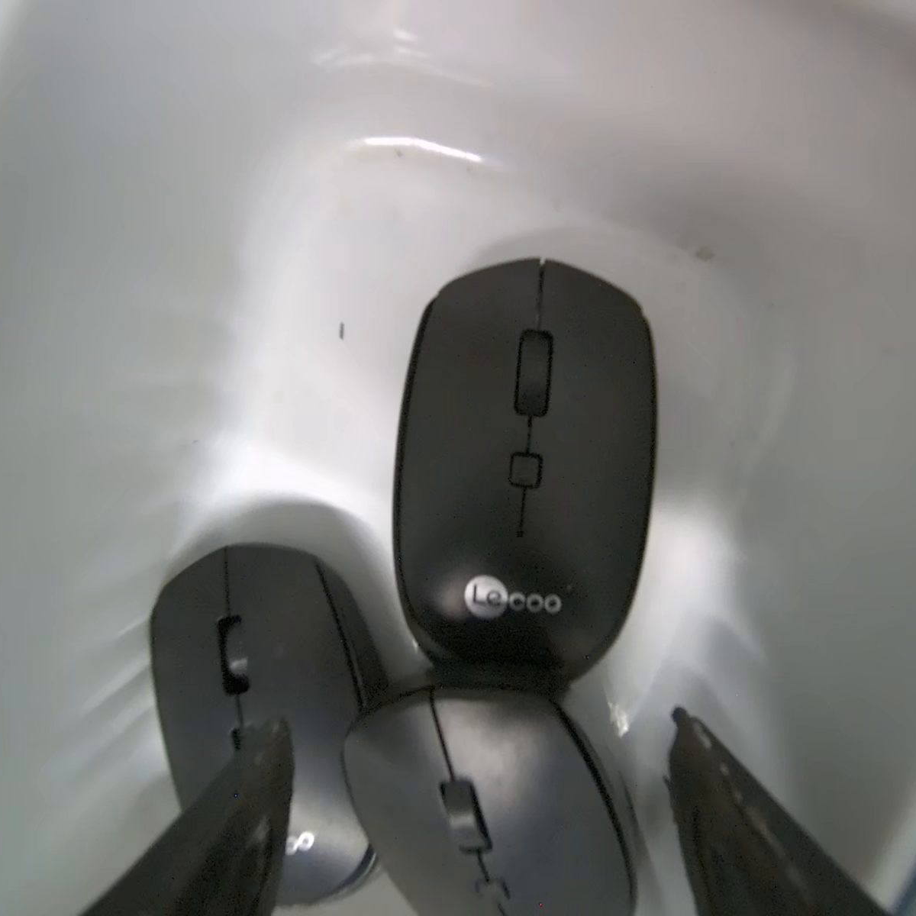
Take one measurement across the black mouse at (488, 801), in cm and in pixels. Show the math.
True span ≈ 5.5 cm
Endpoints: (353, 801), (607, 801)
Span in pixels = 607 − 353 = 254 px
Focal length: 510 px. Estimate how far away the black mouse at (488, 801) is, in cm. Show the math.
Distance from the camera = focal length × true span ÷ span in pixels = 510 × 5.5 ÷ 254 = 11.0 cm
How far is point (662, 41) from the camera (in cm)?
7.8
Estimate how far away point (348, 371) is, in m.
0.14
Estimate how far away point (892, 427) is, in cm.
9.0
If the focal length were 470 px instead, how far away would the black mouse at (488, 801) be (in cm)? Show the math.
Distance from the camera = focal length × true span ÷ span in pixels = 470 × 5.5 ÷ 254 = 10.2 cm
